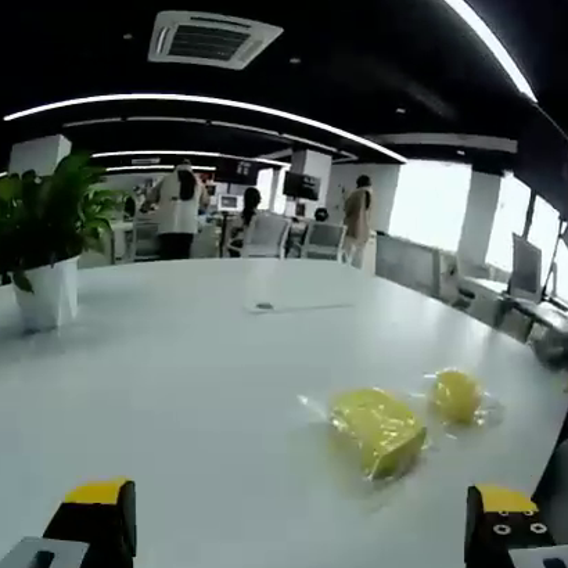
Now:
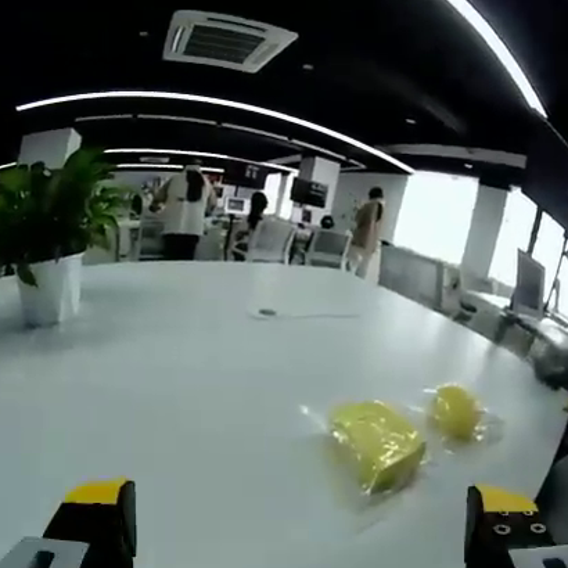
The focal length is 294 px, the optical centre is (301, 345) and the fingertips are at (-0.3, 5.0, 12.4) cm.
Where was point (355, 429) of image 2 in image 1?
[355, 417]
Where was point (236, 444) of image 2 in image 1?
[236, 437]
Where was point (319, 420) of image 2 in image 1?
[318, 409]
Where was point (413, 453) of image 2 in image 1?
[414, 439]
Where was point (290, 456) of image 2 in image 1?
[290, 446]
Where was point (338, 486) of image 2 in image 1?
[339, 474]
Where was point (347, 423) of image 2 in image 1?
[346, 410]
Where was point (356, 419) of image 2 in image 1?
[356, 406]
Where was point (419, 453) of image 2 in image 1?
[419, 438]
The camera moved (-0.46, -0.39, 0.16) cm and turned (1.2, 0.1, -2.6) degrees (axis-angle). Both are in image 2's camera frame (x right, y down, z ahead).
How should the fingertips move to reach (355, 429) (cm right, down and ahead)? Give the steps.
Same point in image 1: (355, 417)
Lens distortion: small
Corrected for the turn = (355, 417) rotated by (-1.2, -0.1, 2.6) degrees = (351, 426)
Parallax in x = 351 - 355 = -4 px, too small to triangulate
Estimated depth ≈ 27.5 cm
Right of the camera ≈ 5.3 cm
Down from the camera ≈ 8.2 cm
Offset = (right, down, depth) - fingertips = (5.3, 8.2, 27.5) - (-0.3, 5.0, 12.4) = (5.6, 3.2, 15.1) cm
Between the fingers? no
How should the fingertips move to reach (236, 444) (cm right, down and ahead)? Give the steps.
Same point in image 1: (236, 437)
Lens distortion: small
Corrected for the turn = (236, 437) rotated by (-1.2, -0.1, 2.6) degrees = (231, 441)
Parallax in x = 231 - 236 = -5 px, too small to triangulate
Estimated depth ≈ 27.9 cm
Right of the camera ≈ -6.5 cm
Down from the camera ≈ 9.9 cm
Offset = (right, down, depth) - fingertips = (-6.5, 9.9, 27.9) - (-0.3, 5.0, 12.4) = (-6.2, 4.9, 15.5) cm
Between the fingers? no
